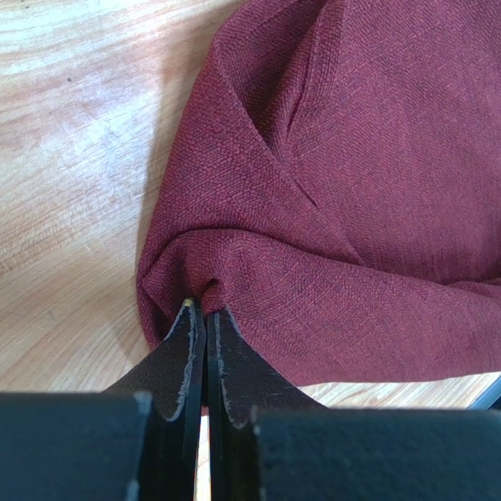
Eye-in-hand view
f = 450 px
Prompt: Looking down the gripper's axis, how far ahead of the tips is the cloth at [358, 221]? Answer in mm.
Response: Estimated 53 millimeters.

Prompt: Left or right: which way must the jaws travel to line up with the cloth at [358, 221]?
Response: From what I can see, right.

